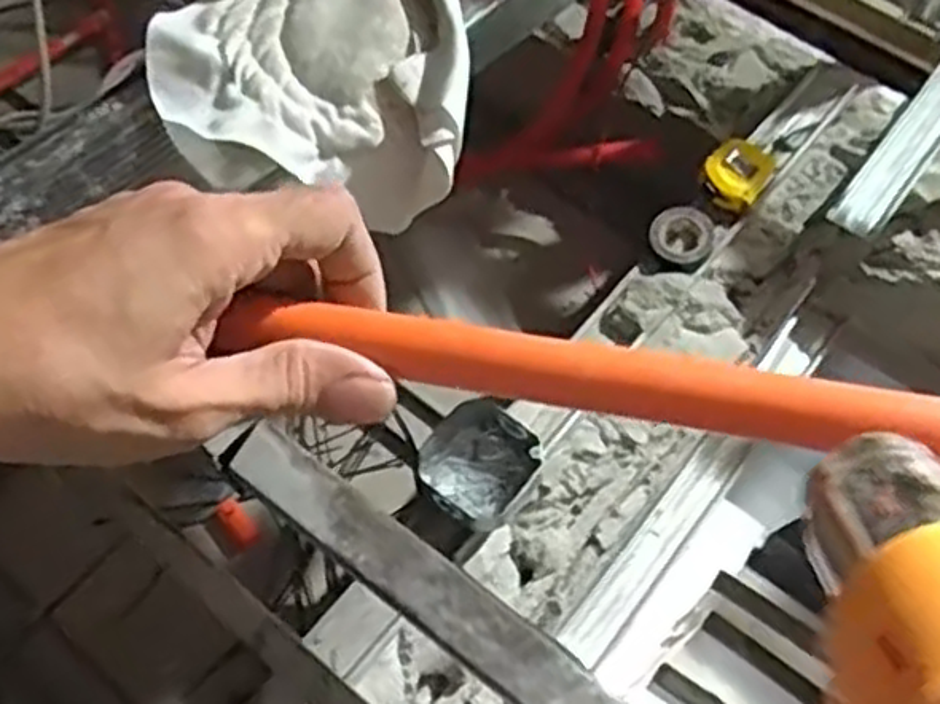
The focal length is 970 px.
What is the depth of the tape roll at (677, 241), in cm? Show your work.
Opposite edges: (647, 237), (714, 237)
True size ≈ 6.2 cm
Size in pixels = 714 - 647 = 67 px
Distance from the camera = focal length · true size / size in pixels = 970 · 6.2 / 67 = 89.8 cm
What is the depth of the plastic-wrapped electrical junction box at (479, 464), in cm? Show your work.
Opposite edges: (516, 419), (439, 507)
True size ≈ 9.5 cm
Size in pixels = √((516 - 439)² + (507 - 419)²) = 117 px
Distance from the camera = focal length · true size / size in pixels = 970 · 9.5 / 117 = 78.8 cm
